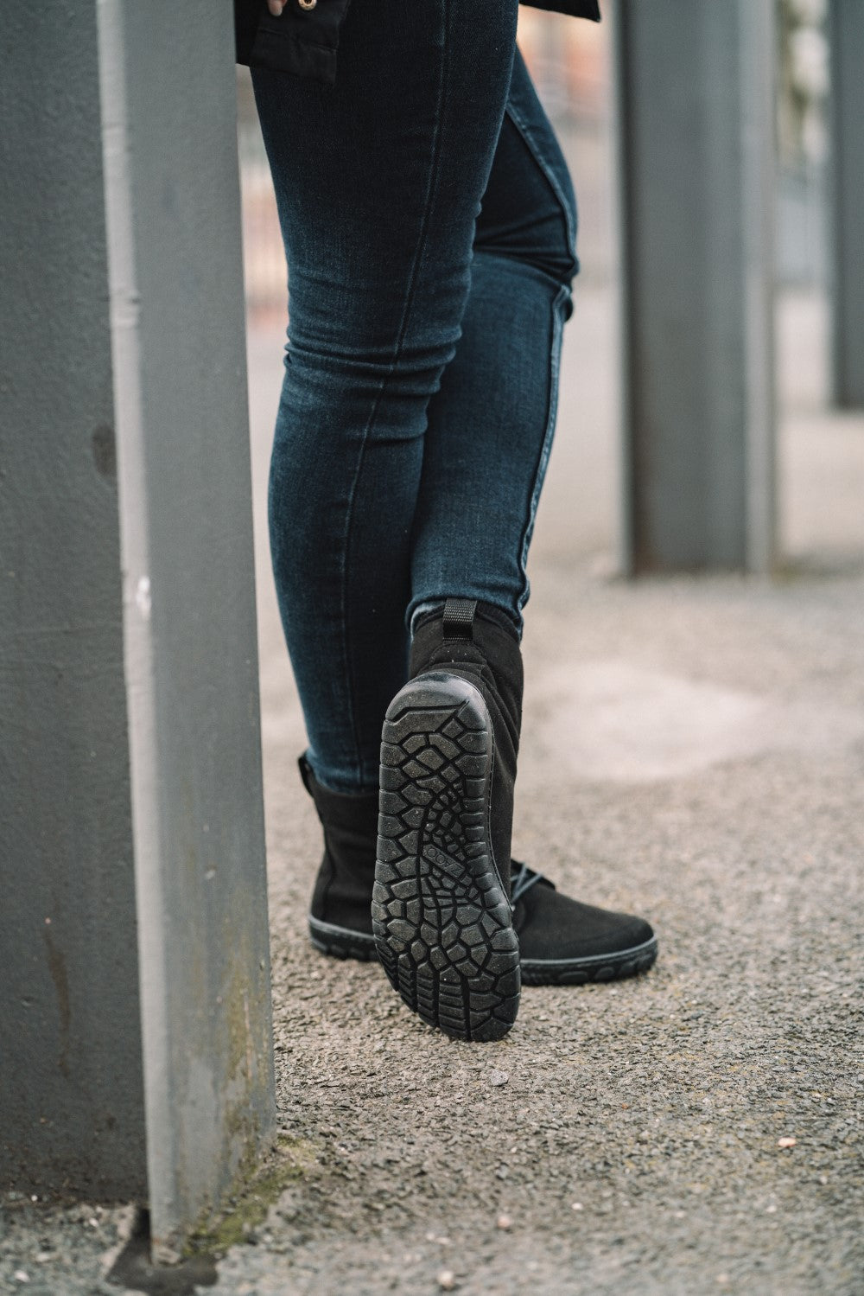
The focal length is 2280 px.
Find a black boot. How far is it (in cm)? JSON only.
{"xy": [449, 825], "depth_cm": 153.0}
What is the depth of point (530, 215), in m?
1.771
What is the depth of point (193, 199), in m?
1.354
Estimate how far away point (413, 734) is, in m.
1.526
